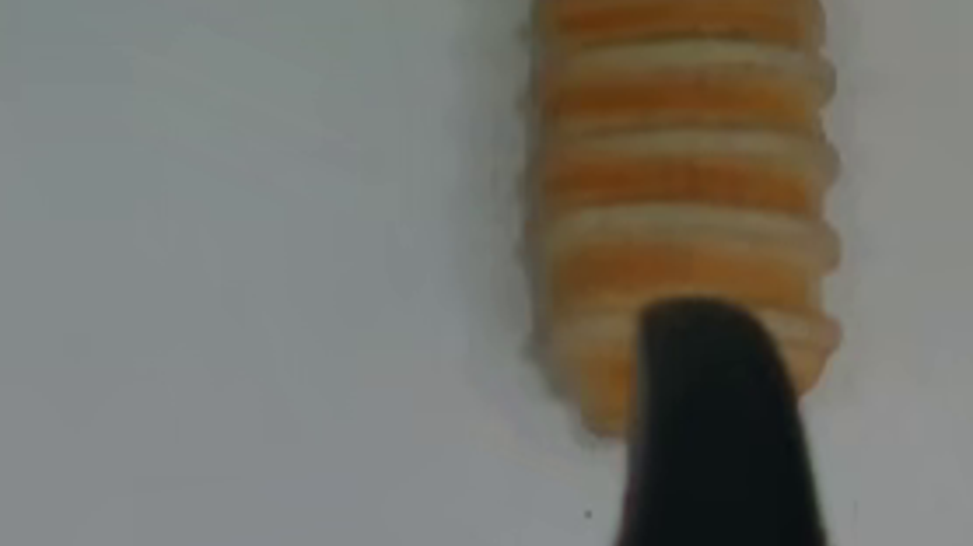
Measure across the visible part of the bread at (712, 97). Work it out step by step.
Physical size ≈ 6.3 cm
Edge pixels: (538, 104), (832, 93)
Size in the image = √((832 - 538)² + (104 - 93)²) = 294 px
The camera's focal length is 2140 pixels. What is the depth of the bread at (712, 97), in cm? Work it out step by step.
Depth = focal length · physical size / size in the image = 2140 · 6.3 / 294 = 45.9 cm
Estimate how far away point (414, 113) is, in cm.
49.4
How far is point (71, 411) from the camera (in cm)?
46.9
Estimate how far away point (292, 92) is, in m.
0.49
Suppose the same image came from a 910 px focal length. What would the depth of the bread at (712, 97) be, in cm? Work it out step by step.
Depth = focal length · physical size / size in the image = 910 · 6.3 / 294 = 19.5 cm
